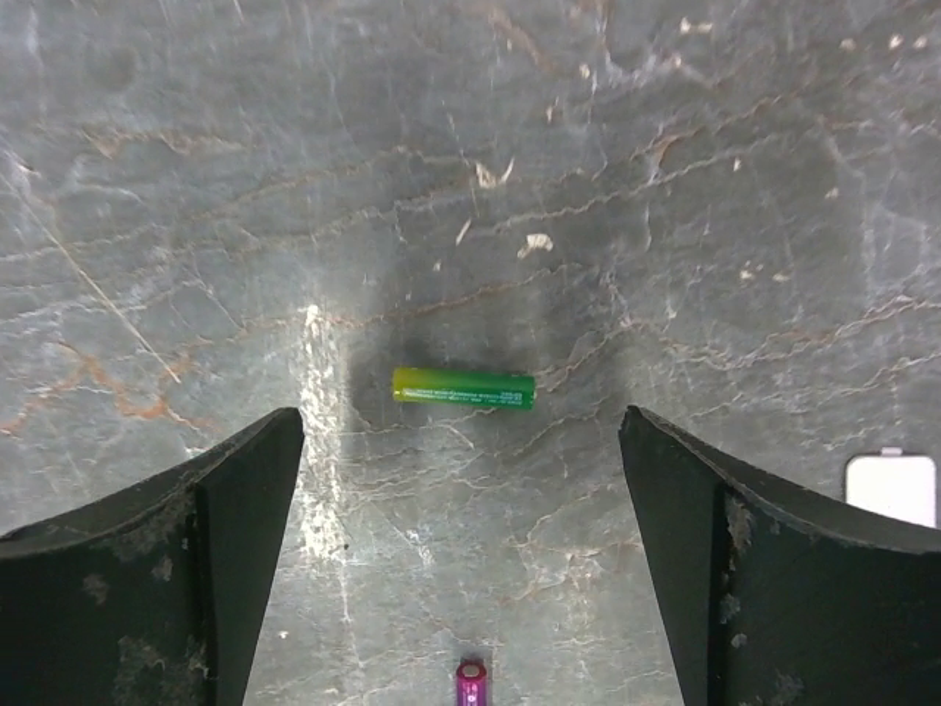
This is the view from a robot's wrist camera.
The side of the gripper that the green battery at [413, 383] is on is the left.
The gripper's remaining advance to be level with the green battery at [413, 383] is 0.9 inches.
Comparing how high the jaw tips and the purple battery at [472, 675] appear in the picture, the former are higher.
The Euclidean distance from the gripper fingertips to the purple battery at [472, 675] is 3.7 inches.
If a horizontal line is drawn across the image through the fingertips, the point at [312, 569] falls below it.
